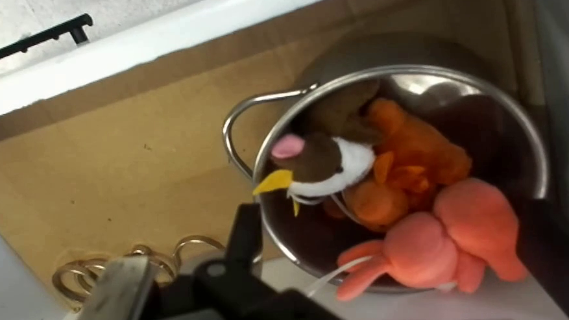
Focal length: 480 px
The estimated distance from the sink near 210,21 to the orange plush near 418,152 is 10.4 cm.
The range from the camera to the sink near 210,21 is 15.2 cm.
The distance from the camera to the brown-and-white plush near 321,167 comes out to 19.6 cm.
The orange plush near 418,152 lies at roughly 20.2 cm from the camera.
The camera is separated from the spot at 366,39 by 21.3 cm.
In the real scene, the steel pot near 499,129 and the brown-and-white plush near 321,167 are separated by 8.3 cm, point to point.
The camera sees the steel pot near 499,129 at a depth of 20.7 cm.
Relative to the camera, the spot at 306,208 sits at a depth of 22.9 cm.
